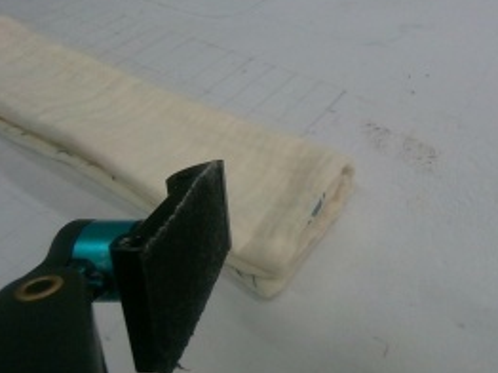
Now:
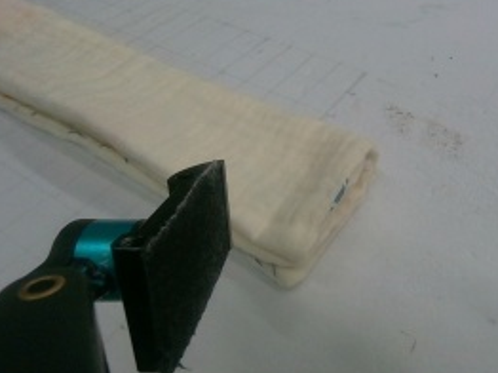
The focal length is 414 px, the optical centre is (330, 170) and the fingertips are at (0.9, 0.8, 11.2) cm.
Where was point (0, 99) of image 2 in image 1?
out of view
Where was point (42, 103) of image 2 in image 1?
[32, 124]
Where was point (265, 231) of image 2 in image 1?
[246, 244]
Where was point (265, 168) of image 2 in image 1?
[247, 184]
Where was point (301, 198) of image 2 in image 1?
[281, 213]
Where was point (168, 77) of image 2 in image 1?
[154, 97]
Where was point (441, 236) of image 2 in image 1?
[415, 246]
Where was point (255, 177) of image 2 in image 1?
[238, 194]
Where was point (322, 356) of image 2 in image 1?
[299, 362]
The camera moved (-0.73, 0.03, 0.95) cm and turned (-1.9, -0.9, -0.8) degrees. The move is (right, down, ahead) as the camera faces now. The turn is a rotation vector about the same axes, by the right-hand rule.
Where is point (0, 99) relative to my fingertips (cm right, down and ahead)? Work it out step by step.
In image 1: out of view, so can't triangulate
Estimated depth ≈ 22.9 cm
Right of the camera ≈ -18.5 cm
Down from the camera ≈ -3.9 cm
Offset = (right, down, depth) − fingertips = (-18.5, -3.9, 22.9) − (0.9, 0.8, 11.2) = (-19.4, -4.7, 11.7) cm
Between the fingers? no
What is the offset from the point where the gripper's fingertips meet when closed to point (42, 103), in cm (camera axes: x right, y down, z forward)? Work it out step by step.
In image 1: (32, 124)
Lens distortion: small
With the camera's turn undone = (32, 124) rotated by (1.9, 0.9, 0.8) degrees = (41, 107)
Parallax in y = 107 − 103 = 4 px, too small to triangulate
Estimated depth ≈ 20.4 cm
Right of the camera ≈ -14.4 cm
Down from the camera ≈ -3.3 cm
Offset = (right, down, depth) − fingertips = (-14.4, -3.3, 20.4) − (0.9, 0.8, 11.2) = (-15.3, -4.1, 9.2) cm
Between the fingers? no
